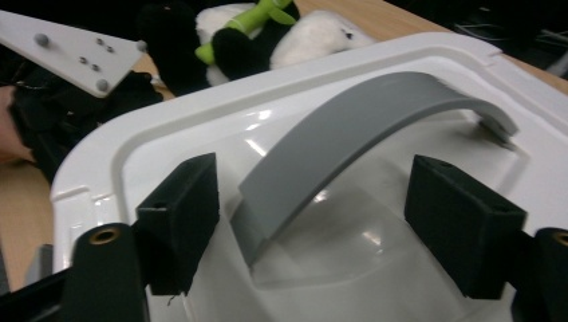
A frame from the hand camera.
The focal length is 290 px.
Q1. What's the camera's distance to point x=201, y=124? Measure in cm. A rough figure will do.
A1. 15 cm

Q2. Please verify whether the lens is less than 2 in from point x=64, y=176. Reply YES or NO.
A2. NO

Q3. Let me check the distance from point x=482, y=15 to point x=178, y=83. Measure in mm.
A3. 2178 mm

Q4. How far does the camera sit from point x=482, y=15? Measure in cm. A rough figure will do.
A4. 178 cm

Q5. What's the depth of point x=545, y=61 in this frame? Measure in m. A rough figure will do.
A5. 1.52 m

